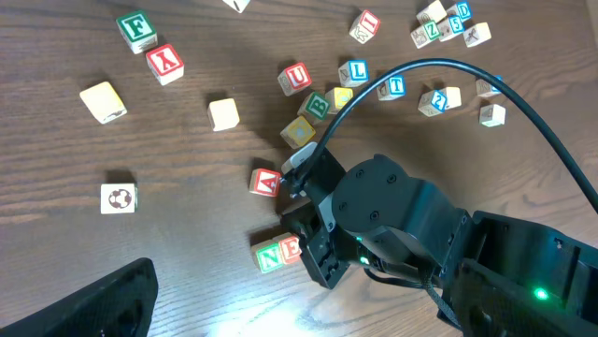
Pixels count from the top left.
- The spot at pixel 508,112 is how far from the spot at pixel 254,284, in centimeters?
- 58.7 centimeters
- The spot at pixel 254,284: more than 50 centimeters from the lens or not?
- no
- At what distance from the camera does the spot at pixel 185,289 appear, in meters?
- 0.361 meters
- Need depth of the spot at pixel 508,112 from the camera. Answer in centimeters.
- 60.8 centimeters
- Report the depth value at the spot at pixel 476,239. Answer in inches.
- 8.9 inches
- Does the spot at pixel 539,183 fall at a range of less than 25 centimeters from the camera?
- no
